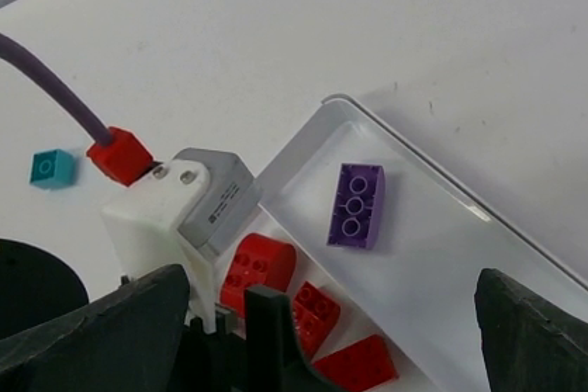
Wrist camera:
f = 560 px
Operator: Does a 2 in opening suffice to grasp the purple brick at (355, 215) across its width?
Robot: yes
Operator: What's the real length of the purple brick at (355, 215), longest dimension? Report lengths in inches.
Robot: 2.4
